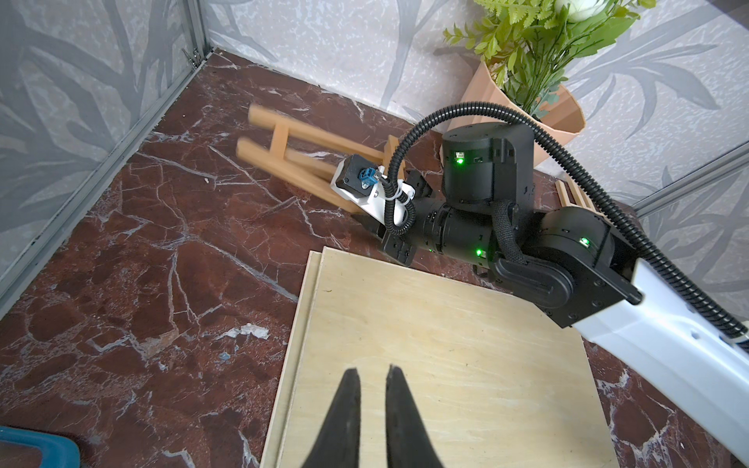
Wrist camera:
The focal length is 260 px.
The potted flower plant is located 17.2 in from the end effector's fingertips.
